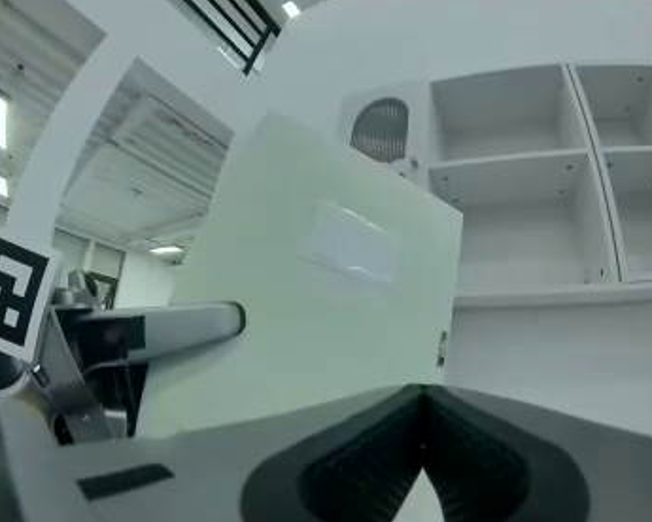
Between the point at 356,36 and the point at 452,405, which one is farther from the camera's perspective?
the point at 356,36

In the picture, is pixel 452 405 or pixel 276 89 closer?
pixel 452 405

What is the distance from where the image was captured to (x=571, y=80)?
0.464 meters

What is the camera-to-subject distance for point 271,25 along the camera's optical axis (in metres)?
2.152

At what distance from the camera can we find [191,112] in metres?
1.726

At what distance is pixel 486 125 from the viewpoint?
0.792 meters

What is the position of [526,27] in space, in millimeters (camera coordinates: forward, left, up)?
(810, -805, 1055)

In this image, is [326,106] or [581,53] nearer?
[581,53]

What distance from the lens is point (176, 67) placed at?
149.0 centimetres

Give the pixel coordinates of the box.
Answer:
[316, 299]

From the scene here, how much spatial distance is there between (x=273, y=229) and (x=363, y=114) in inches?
28.26

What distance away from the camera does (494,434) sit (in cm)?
6.3

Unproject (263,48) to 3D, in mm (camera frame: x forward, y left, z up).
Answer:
(2206, 654, 1802)

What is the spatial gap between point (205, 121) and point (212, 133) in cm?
10.6

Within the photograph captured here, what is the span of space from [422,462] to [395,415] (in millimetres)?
35

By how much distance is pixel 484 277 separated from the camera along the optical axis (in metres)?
0.710

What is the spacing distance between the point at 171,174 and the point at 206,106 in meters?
1.490

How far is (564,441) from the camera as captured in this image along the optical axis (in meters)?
0.050
